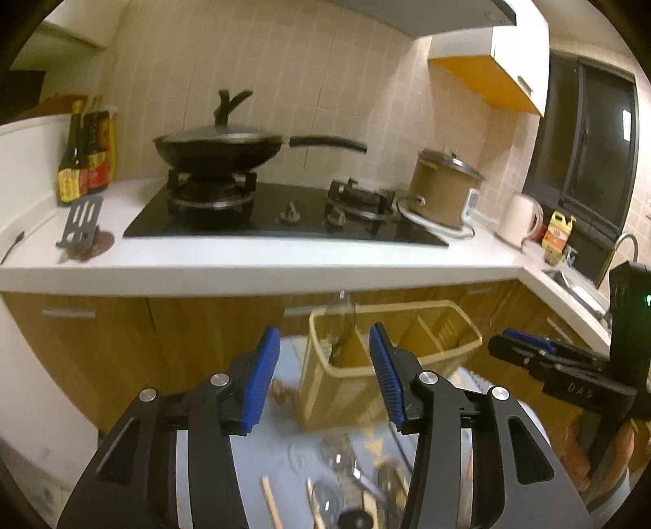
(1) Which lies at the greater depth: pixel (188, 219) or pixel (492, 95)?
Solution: pixel (492, 95)
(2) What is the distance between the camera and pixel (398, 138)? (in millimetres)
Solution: 919
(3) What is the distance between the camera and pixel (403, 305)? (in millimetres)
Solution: 267
